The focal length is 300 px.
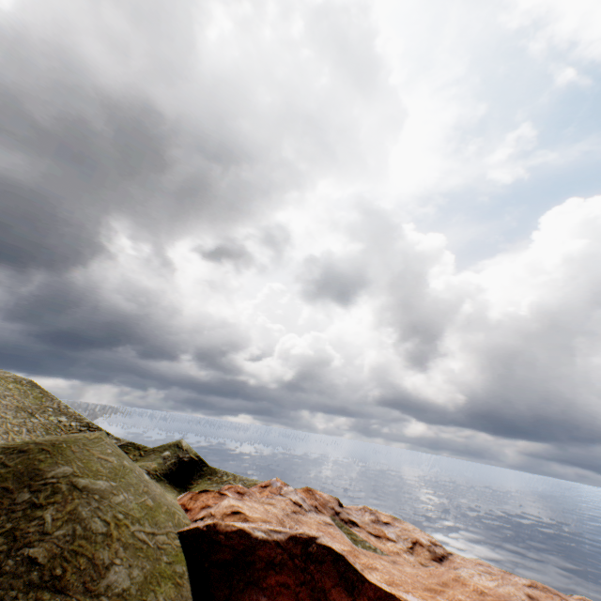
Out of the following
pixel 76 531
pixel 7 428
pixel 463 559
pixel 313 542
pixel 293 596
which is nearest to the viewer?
pixel 76 531

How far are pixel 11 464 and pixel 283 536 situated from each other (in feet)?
57.2

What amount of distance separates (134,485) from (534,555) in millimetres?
103462

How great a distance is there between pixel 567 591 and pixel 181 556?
84.1 m

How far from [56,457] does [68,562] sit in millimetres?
6577

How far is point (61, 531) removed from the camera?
49.8ft

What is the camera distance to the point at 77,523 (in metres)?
15.9

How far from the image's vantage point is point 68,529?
1543 cm

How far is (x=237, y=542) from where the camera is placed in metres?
20.1

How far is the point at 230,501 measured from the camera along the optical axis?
970 inches

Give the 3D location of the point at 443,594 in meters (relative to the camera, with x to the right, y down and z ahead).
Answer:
(12.46, 25.61, 26.14)

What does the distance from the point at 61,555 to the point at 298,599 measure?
44.9 ft

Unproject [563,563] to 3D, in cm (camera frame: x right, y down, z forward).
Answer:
(6459, 6459, 7369)

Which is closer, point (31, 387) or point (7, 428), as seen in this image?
point (7, 428)

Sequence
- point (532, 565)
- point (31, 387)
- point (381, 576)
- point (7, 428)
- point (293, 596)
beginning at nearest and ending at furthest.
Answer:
point (293, 596)
point (381, 576)
point (7, 428)
point (31, 387)
point (532, 565)

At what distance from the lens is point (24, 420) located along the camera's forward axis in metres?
38.8

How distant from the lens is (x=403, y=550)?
117 feet

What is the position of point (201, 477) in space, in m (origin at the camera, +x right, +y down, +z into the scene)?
(-12.47, 22.27, 37.81)

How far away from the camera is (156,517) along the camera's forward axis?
781 inches

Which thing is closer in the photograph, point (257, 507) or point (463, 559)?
point (257, 507)

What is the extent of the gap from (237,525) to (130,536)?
6.87 metres

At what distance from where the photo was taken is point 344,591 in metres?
19.2

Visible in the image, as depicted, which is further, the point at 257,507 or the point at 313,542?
the point at 257,507
